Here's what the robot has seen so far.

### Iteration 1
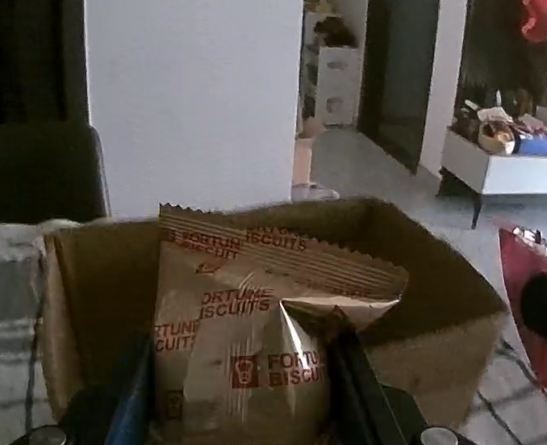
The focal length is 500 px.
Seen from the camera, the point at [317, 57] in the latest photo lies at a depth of 340 centimetres.
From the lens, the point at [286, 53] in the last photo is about 134 centimetres away.

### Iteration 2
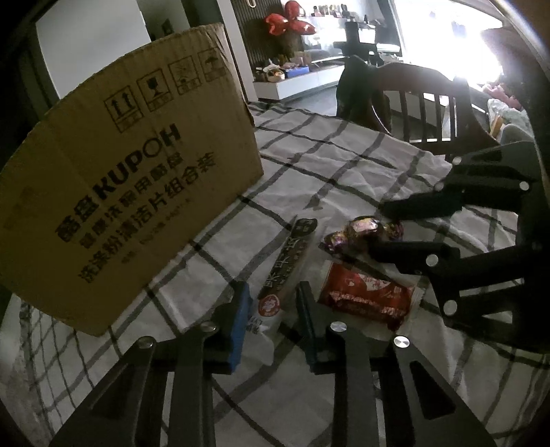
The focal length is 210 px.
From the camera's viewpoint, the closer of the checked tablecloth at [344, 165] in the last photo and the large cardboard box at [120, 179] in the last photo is the large cardboard box.
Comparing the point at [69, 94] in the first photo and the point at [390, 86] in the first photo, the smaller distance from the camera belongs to the point at [69, 94] in the first photo.
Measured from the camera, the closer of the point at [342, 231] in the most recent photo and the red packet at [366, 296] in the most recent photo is the red packet at [366, 296] in the most recent photo.
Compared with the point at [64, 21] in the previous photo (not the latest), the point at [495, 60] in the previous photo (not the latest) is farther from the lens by 118 centimetres.
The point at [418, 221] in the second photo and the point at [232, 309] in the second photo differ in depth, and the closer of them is the point at [232, 309] in the second photo.
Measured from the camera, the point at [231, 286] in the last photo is 14 centimetres away.
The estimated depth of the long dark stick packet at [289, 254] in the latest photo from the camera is 14 centimetres.
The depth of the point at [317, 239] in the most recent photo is 14 centimetres.
